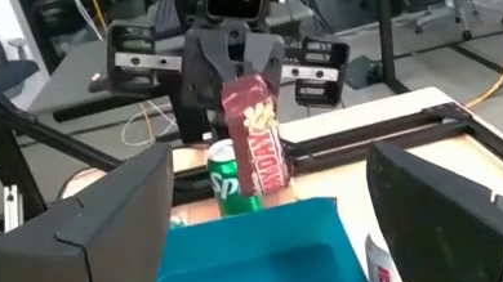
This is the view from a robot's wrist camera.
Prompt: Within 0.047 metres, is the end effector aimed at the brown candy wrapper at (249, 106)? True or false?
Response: true

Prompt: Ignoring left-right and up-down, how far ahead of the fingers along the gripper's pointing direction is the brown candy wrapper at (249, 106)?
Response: 10.8 centimetres

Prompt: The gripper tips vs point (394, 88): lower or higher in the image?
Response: lower

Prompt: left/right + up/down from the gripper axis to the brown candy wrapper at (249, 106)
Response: 0.5 centimetres to the left, 3.1 centimetres down

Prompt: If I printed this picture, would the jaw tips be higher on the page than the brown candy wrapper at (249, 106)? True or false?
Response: false

